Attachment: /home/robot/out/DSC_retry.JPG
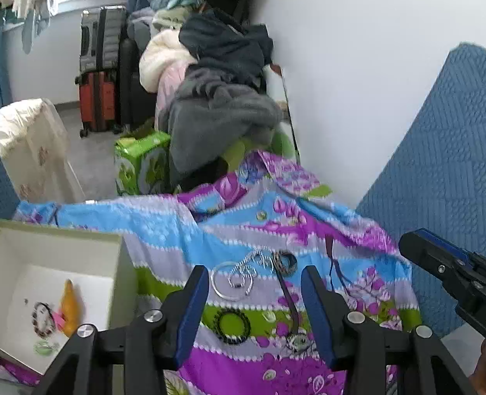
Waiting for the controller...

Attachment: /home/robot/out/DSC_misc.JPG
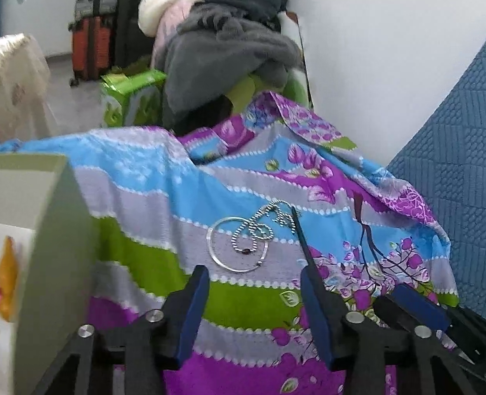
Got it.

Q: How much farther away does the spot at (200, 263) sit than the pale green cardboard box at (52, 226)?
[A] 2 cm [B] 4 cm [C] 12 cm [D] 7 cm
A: [C] 12 cm
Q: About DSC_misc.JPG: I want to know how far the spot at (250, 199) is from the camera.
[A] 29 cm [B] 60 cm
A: [A] 29 cm
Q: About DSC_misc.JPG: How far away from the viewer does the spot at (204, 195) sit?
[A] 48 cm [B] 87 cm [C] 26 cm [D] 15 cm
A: [C] 26 cm
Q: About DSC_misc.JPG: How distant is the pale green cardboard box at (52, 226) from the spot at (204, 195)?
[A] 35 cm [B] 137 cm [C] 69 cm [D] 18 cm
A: [D] 18 cm
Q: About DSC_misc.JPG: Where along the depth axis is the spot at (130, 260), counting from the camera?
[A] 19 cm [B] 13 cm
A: [A] 19 cm
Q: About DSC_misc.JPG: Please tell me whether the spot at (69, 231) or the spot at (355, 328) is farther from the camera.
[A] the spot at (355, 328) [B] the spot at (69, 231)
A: [B] the spot at (69, 231)
